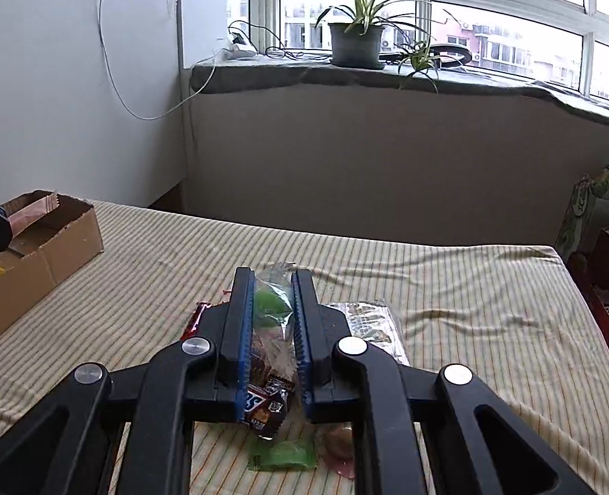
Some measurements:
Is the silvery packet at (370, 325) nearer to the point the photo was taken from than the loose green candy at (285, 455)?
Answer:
No.
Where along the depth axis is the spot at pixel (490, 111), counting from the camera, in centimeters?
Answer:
67.4 cm.
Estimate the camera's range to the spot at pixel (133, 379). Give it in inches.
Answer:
2.7 in.
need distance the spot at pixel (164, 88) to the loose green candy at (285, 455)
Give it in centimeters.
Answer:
81.5 cm.
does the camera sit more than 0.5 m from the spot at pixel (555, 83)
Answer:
Yes.
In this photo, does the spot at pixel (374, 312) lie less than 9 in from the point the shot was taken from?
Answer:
No.
